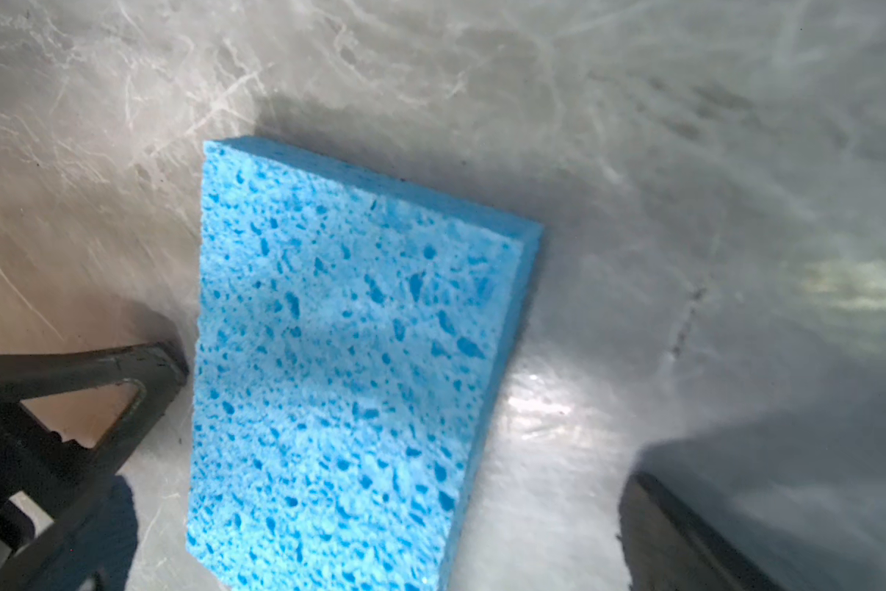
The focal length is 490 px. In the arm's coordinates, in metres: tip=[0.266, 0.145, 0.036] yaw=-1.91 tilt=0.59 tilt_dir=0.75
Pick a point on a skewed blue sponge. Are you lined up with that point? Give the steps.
Skewed blue sponge: at (365, 279)
Going straight down, the gripper lands at: (409, 467)
Gap right in the image ~ -0.010 m
Gap up in the image ~ 0.038 m
Image right, in the arm's axes = (cos(yaw), sin(yaw)) = (cos(-1.91), sin(-1.91)) = (-0.333, -0.943)
Image up, in the arm's axes = (-sin(yaw), cos(yaw)) = (0.943, -0.333)
Move = gap right * image right + gap up * image up = -0.010 * (-0.333, -0.943) + 0.038 * (0.943, -0.333) = (0.039, -0.003) m
Target = tip + move = (0.266, 0.145) + (0.039, -0.003) = (0.305, 0.142) m
Length of the move = sqrt(0.039**2 + (-0.003)**2) = 0.039 m
Lined up (within 0.02 m)? 0.039 >= 0.02, so no
